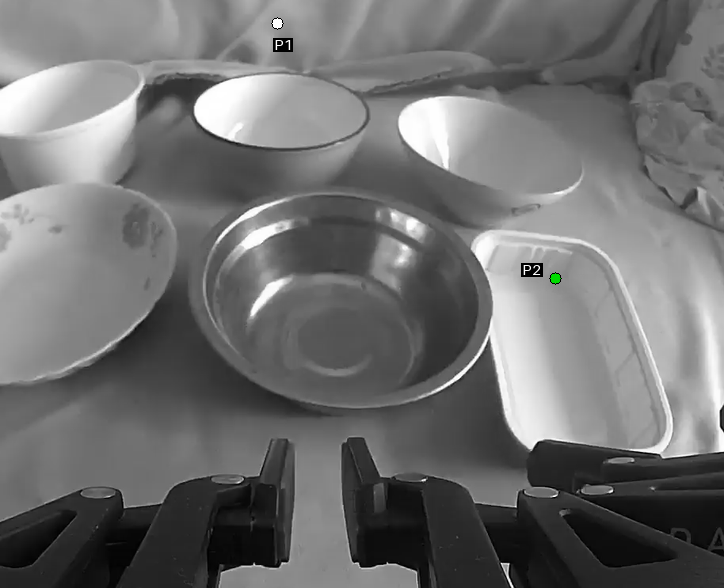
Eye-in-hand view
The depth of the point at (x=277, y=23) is 63.4 cm.
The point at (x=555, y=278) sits 43.7 cm from the camera.
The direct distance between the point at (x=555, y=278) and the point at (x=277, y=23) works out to 43.6 cm.
